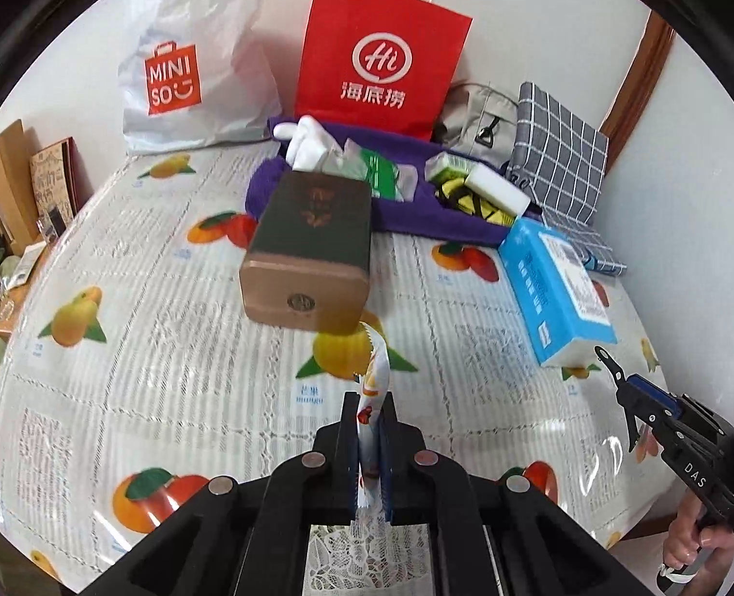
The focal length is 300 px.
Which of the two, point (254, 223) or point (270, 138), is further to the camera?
point (270, 138)

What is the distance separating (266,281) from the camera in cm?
17.4

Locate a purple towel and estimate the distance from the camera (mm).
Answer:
(420,212), 290 mm

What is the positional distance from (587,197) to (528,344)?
42.8 cm

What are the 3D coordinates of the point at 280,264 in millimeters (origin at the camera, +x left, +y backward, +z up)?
(50, -167, 20)

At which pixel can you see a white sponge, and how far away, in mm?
[497, 186], 326 mm

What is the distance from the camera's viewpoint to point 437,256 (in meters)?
0.303

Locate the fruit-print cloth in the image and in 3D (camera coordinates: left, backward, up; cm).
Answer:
(153, 338), at (15.8, -17.7, -2.6)

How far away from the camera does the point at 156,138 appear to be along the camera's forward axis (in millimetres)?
311

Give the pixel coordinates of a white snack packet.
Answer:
[374, 372]

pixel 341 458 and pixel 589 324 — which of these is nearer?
pixel 341 458

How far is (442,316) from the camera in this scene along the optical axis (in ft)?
0.837

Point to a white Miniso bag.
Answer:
[187, 77]

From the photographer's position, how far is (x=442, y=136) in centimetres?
48.6

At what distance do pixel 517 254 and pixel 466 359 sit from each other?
14.5 centimetres

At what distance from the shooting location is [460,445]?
0.184m

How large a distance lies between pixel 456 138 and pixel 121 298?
543 millimetres

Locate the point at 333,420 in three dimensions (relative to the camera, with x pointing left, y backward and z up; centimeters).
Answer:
(2.1, -17.8, -7.8)

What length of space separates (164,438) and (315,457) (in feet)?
0.445

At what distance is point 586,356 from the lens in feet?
0.770

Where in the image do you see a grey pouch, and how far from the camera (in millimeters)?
[478,115], 424 millimeters

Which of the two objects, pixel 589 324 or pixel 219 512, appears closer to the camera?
pixel 219 512

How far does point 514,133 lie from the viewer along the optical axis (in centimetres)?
41.7
